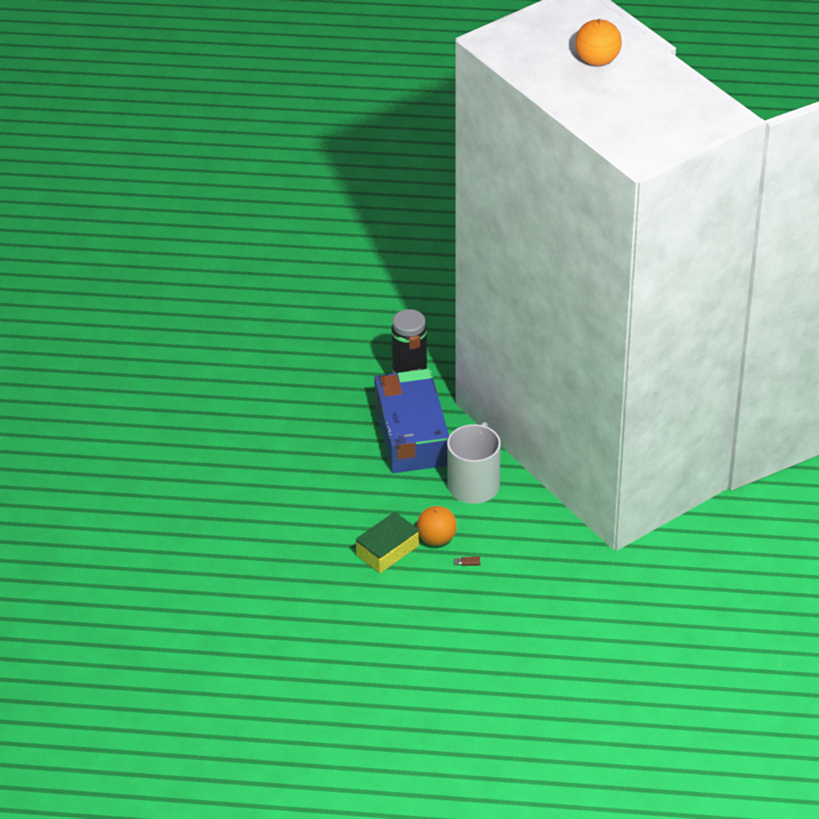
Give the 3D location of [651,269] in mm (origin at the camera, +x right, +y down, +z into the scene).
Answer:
(356, -206, 3771)

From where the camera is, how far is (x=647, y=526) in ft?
13.693

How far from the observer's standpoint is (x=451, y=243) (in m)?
4.725

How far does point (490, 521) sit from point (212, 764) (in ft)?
2.166

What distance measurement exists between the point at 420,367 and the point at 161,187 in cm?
75.7

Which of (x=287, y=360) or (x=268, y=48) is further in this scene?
(x=268, y=48)

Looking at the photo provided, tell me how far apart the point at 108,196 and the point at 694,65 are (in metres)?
1.204

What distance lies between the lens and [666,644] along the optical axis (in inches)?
158.01

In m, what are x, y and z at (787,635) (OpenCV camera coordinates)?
(0.594, 0.356, 4.023)

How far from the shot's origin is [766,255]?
3.912 metres

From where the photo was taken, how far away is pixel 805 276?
3.989 meters

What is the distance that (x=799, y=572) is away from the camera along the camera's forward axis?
13.515ft

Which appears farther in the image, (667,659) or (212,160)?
(212,160)

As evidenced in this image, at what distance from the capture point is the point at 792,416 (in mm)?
4204

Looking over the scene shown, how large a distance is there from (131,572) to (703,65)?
1712mm

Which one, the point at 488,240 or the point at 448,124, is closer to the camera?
the point at 488,240

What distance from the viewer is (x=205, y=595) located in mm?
4100
